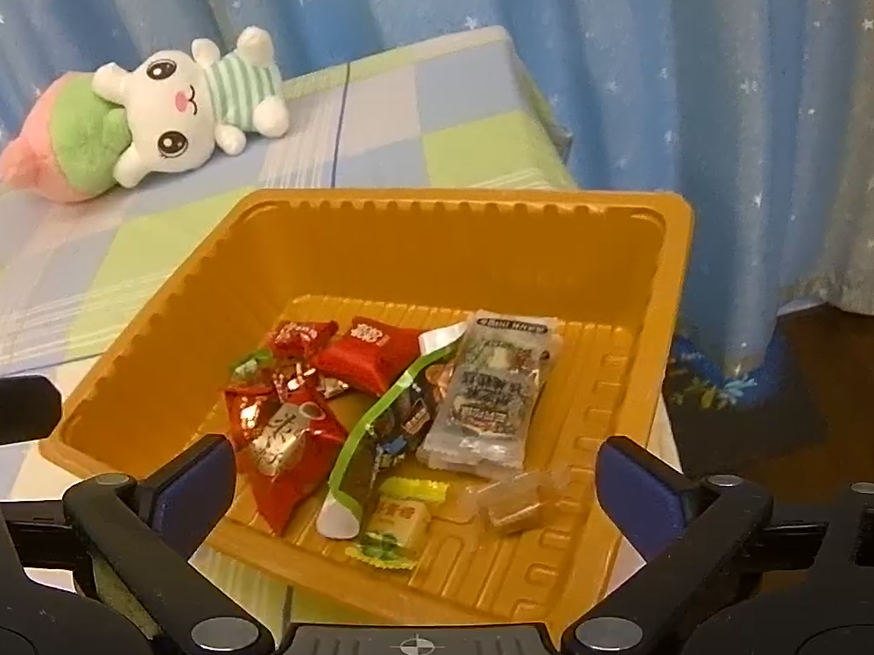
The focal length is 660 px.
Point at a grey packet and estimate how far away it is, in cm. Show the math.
Location: (493, 392)
Endpoints: (449, 382), (535, 405)
Size in pixels = √((535 − 449)² + (405 − 382)²) = 89 px
Actual size ≈ 4.0 cm
Distance = focal length × actual size ÷ size in pixels = 660 × 4.0 ÷ 89 = 29.7 cm
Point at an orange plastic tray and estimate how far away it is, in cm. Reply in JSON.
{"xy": [462, 226], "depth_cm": 34.2}
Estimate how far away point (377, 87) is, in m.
0.65
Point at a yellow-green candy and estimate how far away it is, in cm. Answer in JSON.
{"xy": [401, 515], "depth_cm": 26.7}
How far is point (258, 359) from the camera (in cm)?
36.5
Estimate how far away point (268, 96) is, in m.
0.61
